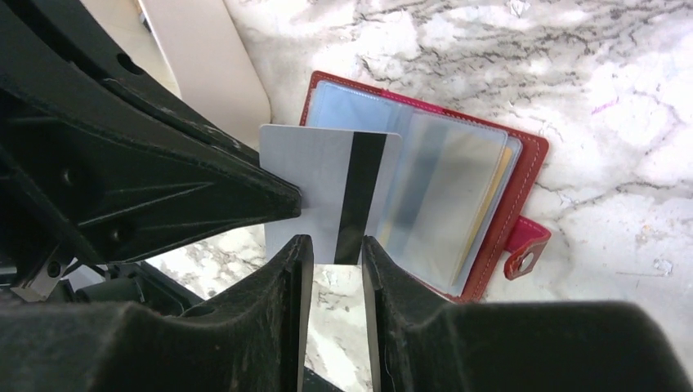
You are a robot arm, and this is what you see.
viewer distance to pixel (447, 113) - 8.0in
depth at pixel (574, 97) - 6.6in
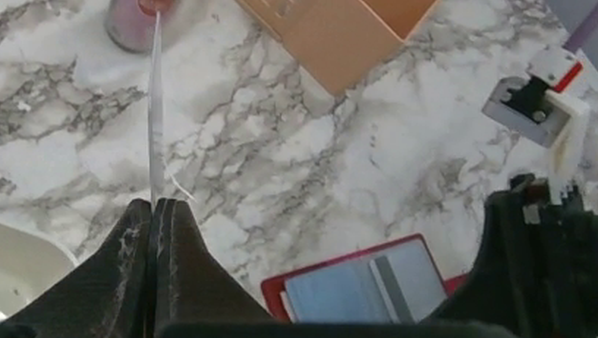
viewer distance to pixel (135, 173) - 16.6in
depth at pixel (72, 147) - 15.9in
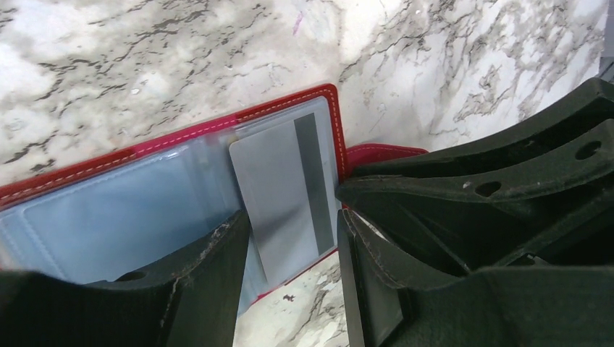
viewer distance to pixel (547, 32) - 12.1in
depth at pixel (528, 264) - 4.7in
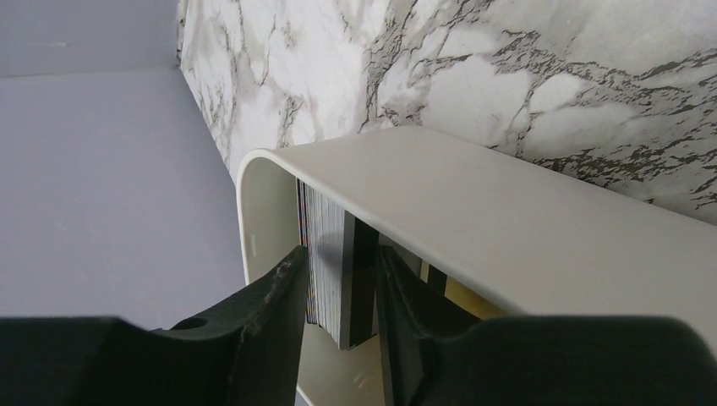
viewer distance to pixel (165, 367) - 1.5in
depth at pixel (586, 17) - 4.2in
